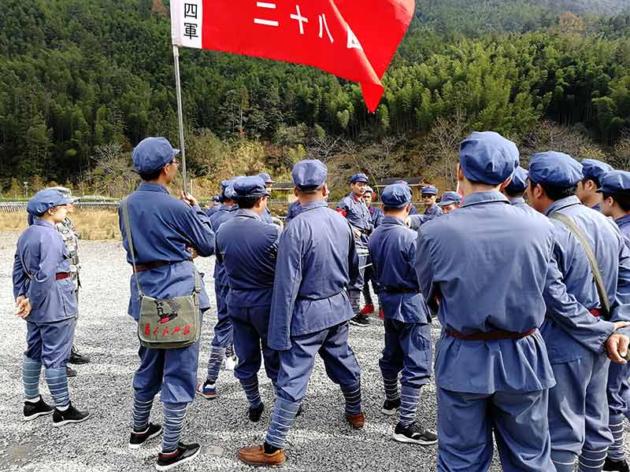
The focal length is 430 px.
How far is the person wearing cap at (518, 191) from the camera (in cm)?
315.6
